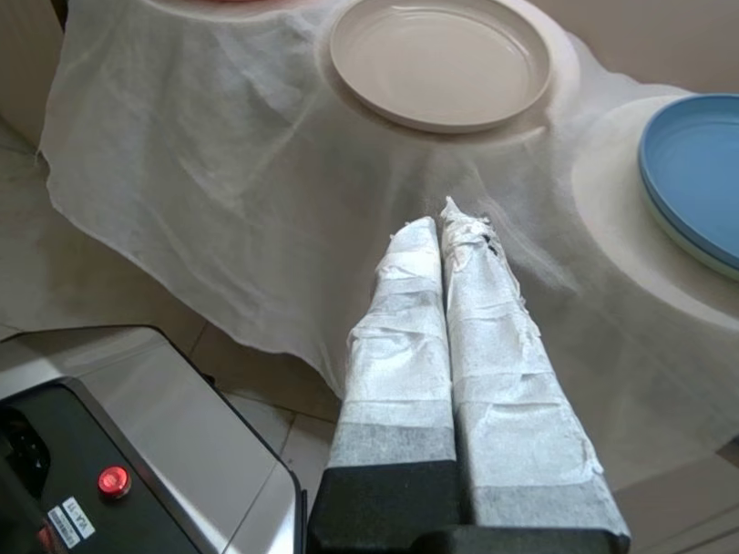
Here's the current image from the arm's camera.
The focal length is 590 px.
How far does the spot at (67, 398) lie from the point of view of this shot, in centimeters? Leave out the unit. 58.8
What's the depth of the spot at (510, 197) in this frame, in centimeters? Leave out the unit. 46.8
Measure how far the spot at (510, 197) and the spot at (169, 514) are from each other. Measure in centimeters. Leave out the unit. 40.3
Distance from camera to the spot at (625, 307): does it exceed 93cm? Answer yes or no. no
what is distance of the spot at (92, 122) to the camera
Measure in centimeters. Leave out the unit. 63.3
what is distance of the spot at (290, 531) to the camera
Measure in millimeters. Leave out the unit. 527
